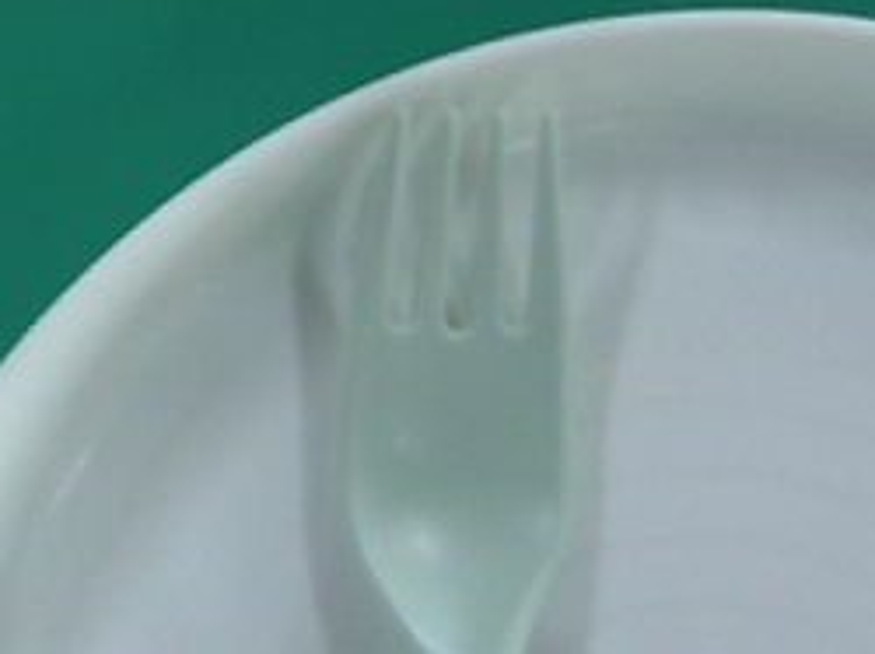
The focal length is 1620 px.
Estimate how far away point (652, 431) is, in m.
0.176
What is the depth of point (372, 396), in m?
0.173
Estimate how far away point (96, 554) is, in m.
0.171
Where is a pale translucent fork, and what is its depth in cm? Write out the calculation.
Position in the image: (456, 361)
Opposite edges: (348, 524), (568, 524)
Size in pixels = 568 - 348 = 220 px
True size ≈ 2.4 cm
Depth = focal length · true size / size in pixels = 1620 · 2.4 / 220 = 17.7 cm
